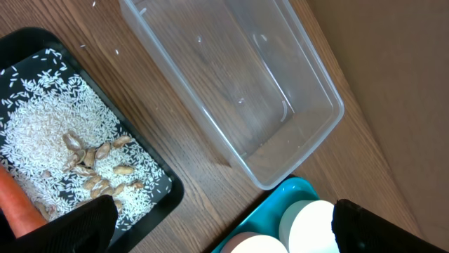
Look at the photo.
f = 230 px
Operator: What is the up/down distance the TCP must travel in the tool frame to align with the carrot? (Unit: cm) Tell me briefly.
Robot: Roughly 13.0 centimeters down.
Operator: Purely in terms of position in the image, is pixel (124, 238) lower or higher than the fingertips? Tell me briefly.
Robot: Pixel (124, 238) is lower in the image.
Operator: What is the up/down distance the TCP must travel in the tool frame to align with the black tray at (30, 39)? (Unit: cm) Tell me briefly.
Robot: Roughly 4.8 centimeters up.
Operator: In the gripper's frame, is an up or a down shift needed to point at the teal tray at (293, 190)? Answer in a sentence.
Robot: Move the gripper down.
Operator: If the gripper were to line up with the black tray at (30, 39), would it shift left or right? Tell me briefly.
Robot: My answer: left.
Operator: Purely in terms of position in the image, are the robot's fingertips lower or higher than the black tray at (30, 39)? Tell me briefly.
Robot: The robot's fingertips are lower in the image.
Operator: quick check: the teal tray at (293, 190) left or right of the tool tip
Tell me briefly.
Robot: Right!
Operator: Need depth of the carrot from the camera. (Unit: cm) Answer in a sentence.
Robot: I'd say 25.1 centimeters.
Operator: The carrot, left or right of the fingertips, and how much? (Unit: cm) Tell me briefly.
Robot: Best guess: 22.1 centimeters left.
